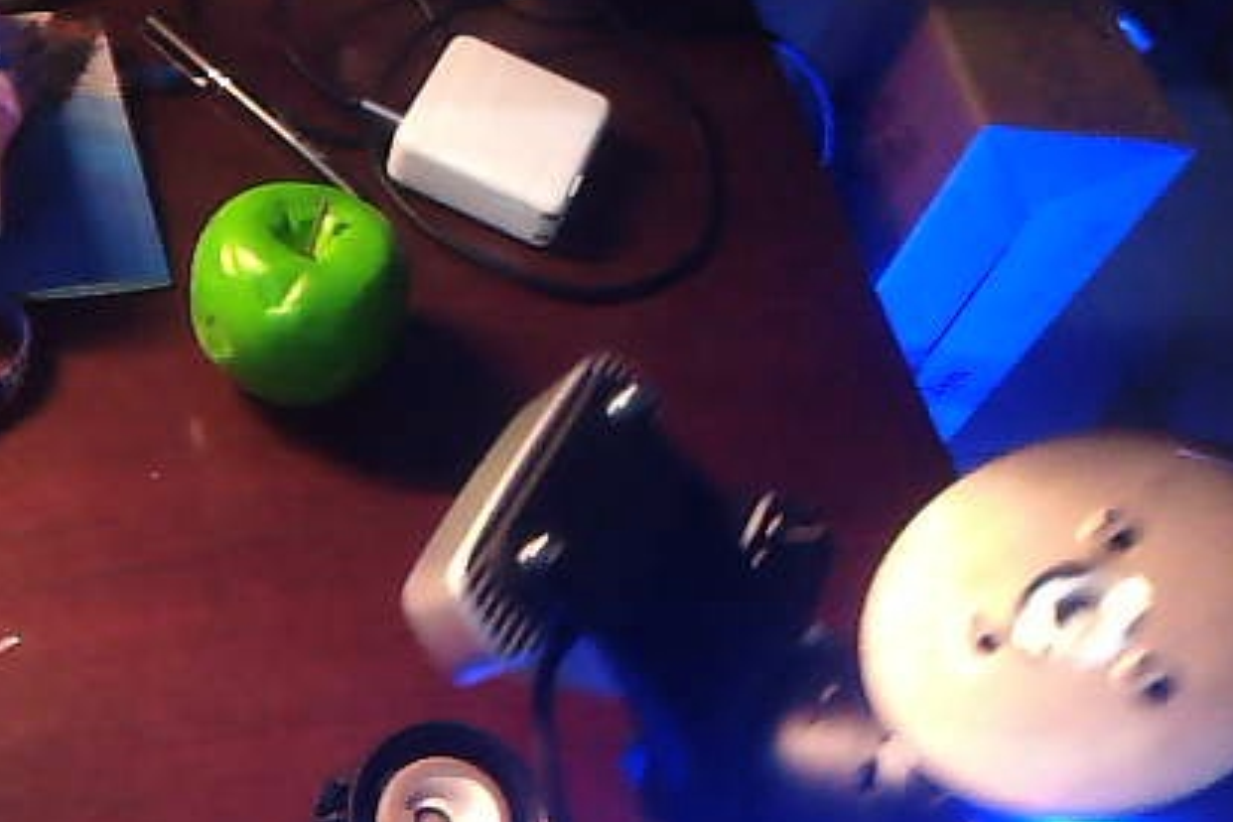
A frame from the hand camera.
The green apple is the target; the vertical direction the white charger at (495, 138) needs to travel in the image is down.
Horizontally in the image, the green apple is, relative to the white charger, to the left.
